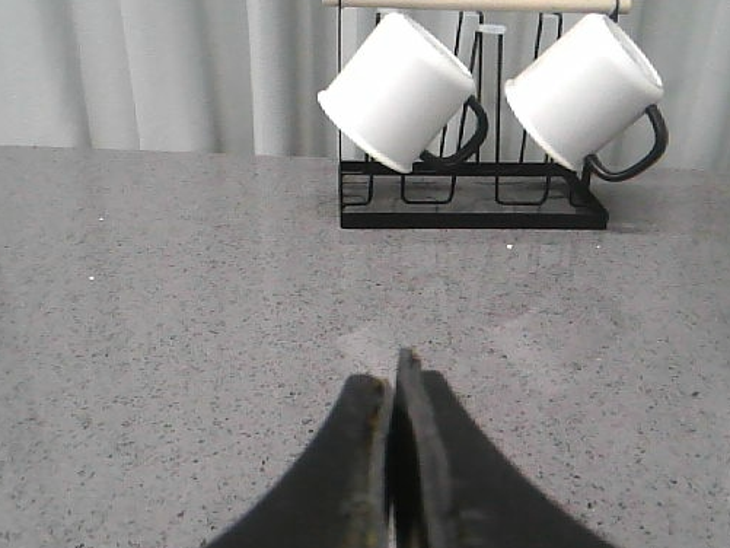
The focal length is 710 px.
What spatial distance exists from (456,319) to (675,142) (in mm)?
436

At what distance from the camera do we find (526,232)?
0.588 meters

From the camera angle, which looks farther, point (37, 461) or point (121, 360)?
point (121, 360)

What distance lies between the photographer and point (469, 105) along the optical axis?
1.809 feet

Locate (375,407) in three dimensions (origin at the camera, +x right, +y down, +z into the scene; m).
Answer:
(0.002, 0.020, 0.106)

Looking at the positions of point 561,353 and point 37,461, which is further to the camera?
point 561,353

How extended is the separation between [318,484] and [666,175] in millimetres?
716

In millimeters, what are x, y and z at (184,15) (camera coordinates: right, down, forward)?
(-173, -248, 690)

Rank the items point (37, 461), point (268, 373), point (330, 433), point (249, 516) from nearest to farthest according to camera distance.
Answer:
1. point (249, 516)
2. point (330, 433)
3. point (37, 461)
4. point (268, 373)

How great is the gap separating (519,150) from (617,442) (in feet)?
1.362

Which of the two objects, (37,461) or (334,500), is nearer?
(334,500)

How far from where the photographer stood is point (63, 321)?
17.98 inches

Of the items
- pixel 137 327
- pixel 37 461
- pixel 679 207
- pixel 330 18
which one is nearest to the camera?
pixel 37 461

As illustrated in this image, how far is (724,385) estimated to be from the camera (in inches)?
16.00

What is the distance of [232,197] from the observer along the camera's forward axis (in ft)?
2.109

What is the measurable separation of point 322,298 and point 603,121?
0.248 metres

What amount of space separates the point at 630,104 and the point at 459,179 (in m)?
0.205

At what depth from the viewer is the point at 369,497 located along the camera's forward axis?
0.080 m

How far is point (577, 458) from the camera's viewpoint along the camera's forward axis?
353 millimetres

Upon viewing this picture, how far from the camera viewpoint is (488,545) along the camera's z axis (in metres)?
0.068

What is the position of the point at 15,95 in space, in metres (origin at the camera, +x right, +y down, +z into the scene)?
(-0.350, -0.179, 0.731)

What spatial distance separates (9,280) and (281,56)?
13.40 inches

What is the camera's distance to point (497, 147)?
2.261 ft
